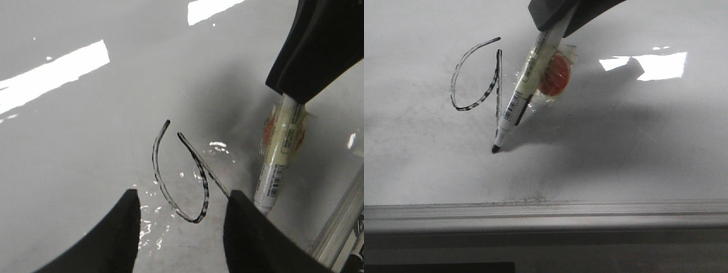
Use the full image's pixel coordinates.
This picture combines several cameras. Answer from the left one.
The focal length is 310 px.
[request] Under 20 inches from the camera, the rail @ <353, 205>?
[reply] yes
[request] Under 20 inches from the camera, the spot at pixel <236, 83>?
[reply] yes
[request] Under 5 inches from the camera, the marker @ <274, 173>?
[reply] no
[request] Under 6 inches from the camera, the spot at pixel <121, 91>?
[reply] no
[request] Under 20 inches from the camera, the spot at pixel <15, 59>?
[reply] yes
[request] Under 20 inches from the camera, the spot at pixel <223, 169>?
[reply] yes
